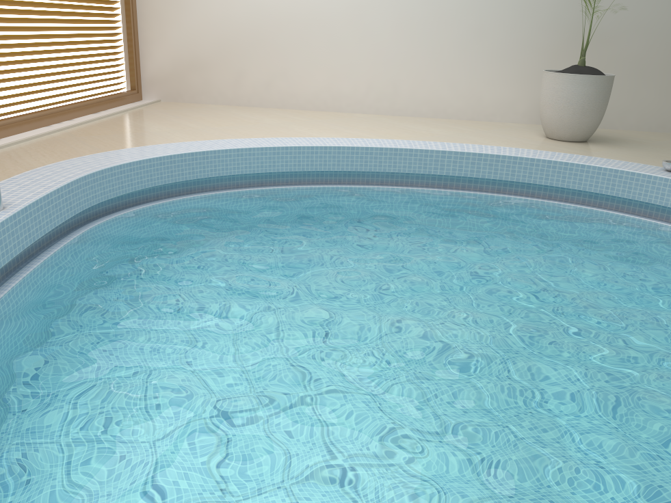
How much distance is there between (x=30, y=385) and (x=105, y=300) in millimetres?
706

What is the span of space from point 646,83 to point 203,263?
5734mm

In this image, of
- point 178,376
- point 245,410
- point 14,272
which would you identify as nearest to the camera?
point 245,410

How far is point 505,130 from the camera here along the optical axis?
650cm

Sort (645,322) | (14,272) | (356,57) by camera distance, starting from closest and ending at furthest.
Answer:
(645,322), (14,272), (356,57)

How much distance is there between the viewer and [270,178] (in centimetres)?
486

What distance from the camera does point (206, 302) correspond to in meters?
2.82

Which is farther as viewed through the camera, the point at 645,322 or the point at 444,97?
the point at 444,97

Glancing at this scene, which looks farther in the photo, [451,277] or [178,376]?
[451,277]

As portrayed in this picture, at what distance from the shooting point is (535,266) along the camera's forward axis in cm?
346

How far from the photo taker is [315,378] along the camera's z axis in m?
2.26

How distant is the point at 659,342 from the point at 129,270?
254 cm

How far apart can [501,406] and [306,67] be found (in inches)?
224

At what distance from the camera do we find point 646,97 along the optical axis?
6.78 m

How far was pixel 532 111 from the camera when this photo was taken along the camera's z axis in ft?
22.8

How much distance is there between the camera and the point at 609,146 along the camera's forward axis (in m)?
5.83

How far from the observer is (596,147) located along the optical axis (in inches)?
227

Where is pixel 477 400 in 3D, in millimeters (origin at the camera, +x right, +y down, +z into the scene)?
(509, 535, 2175)

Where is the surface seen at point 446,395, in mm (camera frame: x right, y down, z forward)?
(401, 521, 2197)

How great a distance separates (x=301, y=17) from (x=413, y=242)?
4.17m

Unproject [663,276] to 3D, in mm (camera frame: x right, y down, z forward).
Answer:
(1837, 140, 3407)

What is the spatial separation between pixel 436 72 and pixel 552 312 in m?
4.67

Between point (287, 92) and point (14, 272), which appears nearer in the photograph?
point (14, 272)
